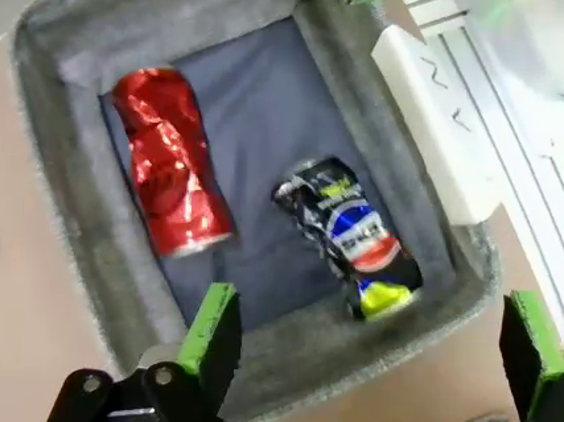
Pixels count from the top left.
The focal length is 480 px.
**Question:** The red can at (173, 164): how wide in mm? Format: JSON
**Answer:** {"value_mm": 54}

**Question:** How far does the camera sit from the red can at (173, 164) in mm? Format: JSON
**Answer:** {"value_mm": 289}

